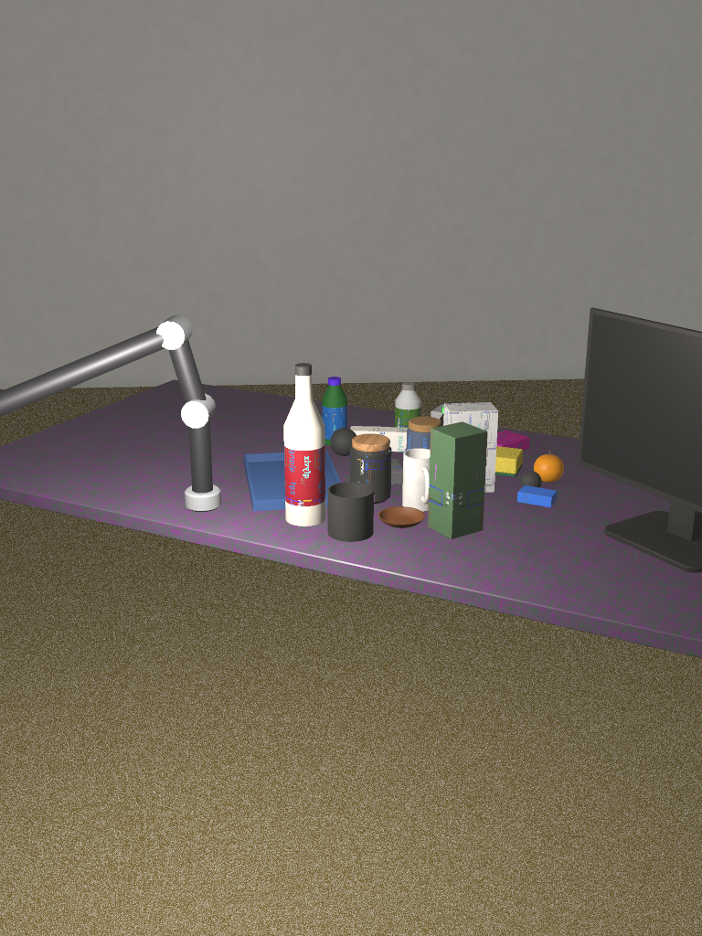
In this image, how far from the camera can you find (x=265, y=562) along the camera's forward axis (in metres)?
3.464

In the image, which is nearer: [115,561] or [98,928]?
[98,928]

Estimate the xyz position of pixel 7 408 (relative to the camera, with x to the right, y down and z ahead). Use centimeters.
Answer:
(-61.2, -10.7, 184.6)

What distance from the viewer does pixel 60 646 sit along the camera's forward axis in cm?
293.6

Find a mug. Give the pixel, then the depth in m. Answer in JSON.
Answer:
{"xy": [350, 511], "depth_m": 1.856}

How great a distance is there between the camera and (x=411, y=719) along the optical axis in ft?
8.517

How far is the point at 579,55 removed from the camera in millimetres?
5126

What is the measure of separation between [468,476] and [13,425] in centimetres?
352.5

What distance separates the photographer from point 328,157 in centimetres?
520.3

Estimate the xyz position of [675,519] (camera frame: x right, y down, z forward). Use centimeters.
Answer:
(58.8, 9.4, 187.5)

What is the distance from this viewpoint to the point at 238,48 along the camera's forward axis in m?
5.001

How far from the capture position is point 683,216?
5.435 meters

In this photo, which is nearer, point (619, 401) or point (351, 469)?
point (619, 401)

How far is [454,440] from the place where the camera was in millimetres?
1823

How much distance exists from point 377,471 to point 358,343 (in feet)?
11.745

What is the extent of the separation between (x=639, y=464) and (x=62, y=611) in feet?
6.275

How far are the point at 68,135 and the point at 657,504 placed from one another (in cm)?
400.3

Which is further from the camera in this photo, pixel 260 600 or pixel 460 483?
pixel 260 600
